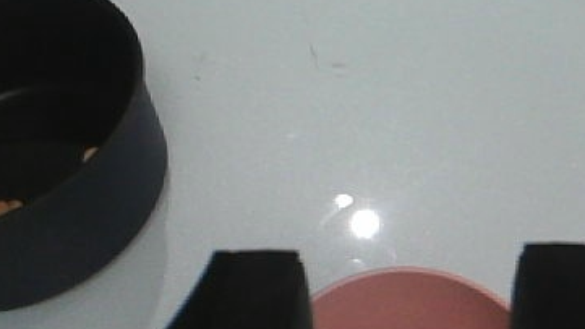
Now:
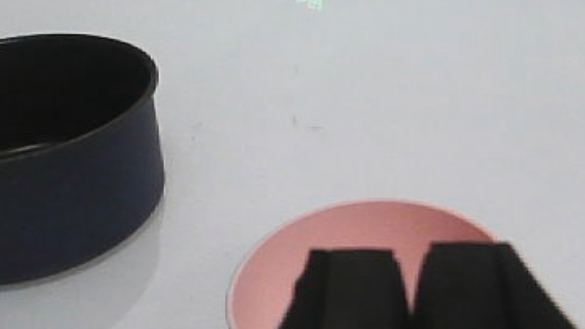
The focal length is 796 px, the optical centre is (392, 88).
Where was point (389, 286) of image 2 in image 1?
on the gripper
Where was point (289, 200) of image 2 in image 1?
[310, 181]
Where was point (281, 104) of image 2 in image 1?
[299, 19]
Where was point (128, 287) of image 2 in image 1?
[136, 312]
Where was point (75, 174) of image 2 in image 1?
[58, 218]
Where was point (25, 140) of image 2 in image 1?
[8, 84]
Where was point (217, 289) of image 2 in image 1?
hidden
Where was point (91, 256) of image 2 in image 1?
[93, 269]
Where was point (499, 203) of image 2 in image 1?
[549, 194]
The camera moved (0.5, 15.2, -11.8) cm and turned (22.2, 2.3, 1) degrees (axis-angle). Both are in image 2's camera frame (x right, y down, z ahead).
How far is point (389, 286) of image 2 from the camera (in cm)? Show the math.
Match in image 1: it moves with the camera, so can't triangulate
Depth by eye ≈ 10.2 cm
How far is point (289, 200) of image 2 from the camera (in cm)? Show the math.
Match in image 1: (310, 181)
Lens distortion: small
Corrected for the turn = (310, 181) rotated by (-22.2, -2.3, -1) degrees = (269, 530)
Shift in y = 530 - 200 = 330 px
Pixels from centre = 530 - 88 = 442 px
Depth = (focal length * move down - pixels from centre * move ahead) / shift = (796 * 15.2 - 442 * (-11.8)) / 330 = (12099.2 - (-5215.6)) / 330 = 17314.8 / 330 = 52.5 cm
